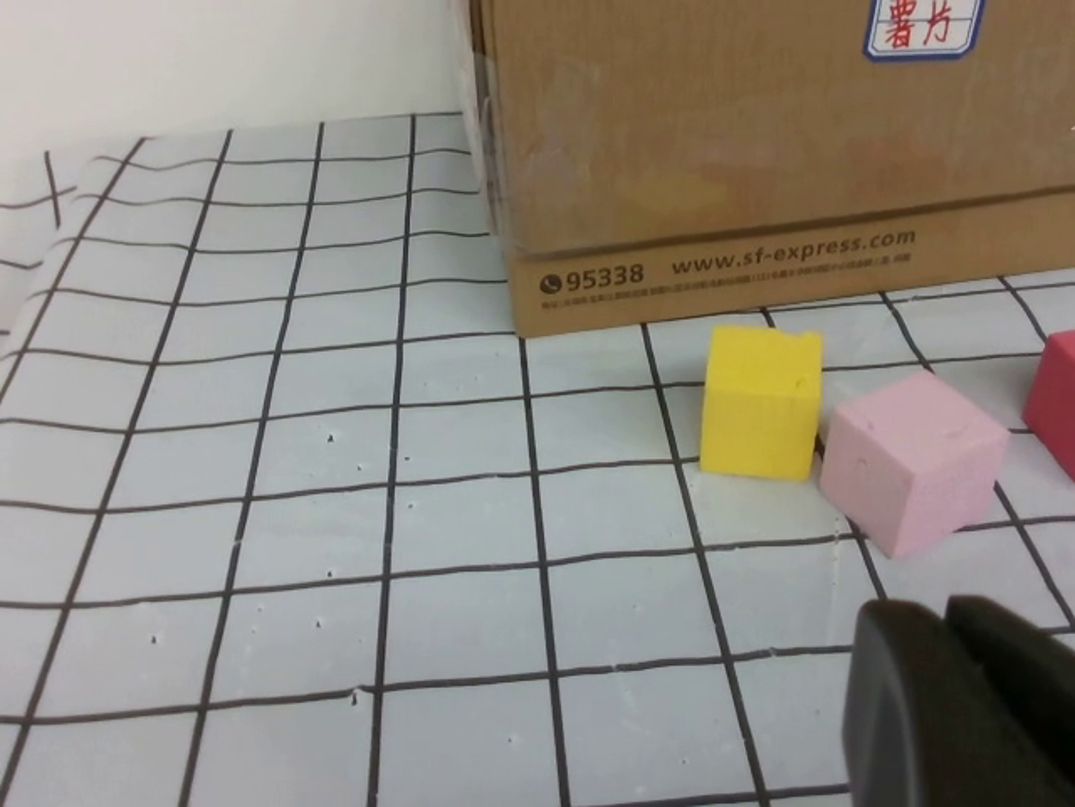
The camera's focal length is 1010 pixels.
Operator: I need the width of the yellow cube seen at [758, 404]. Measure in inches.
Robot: The yellow cube seen at [758, 404]: about 1.4 inches.
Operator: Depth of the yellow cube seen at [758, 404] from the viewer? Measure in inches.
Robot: I'd say 12.6 inches.
